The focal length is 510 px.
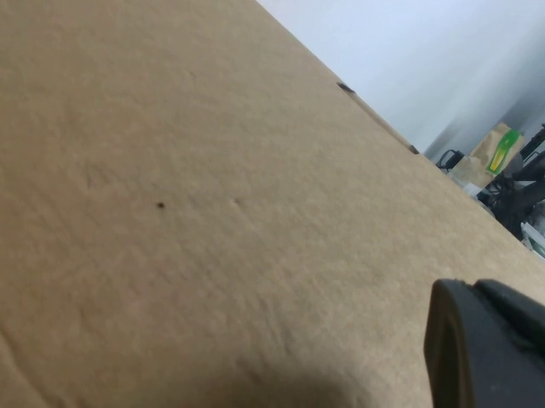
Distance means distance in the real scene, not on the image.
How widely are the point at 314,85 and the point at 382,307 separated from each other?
0.586ft

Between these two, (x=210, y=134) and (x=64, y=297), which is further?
(x=210, y=134)

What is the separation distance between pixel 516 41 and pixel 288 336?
1134mm

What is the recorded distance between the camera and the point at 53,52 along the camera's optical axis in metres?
0.194

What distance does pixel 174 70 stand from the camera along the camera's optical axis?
23.4 centimetres

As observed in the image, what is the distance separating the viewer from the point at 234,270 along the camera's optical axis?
153 millimetres

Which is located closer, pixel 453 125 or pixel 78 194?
pixel 78 194

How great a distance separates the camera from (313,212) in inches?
7.98

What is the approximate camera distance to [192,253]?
5.89 inches

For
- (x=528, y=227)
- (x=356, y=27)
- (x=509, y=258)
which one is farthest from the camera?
(x=528, y=227)

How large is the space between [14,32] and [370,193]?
0.528 feet

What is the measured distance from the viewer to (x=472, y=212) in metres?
0.291

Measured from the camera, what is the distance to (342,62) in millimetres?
694

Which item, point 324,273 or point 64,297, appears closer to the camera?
point 64,297

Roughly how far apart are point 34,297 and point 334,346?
82mm

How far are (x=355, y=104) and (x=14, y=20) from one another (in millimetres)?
203

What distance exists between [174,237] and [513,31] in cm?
108.2

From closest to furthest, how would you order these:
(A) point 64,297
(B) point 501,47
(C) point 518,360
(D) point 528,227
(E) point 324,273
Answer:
1. (C) point 518,360
2. (A) point 64,297
3. (E) point 324,273
4. (B) point 501,47
5. (D) point 528,227

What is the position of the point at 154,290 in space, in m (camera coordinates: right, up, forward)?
(-0.029, -0.021, 0.132)

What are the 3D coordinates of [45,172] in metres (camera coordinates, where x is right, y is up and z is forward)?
(-0.062, 0.011, 0.145)

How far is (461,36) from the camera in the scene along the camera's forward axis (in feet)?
2.909

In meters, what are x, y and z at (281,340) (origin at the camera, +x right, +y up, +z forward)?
(0.004, -0.036, 0.141)

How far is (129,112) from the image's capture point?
0.188 meters
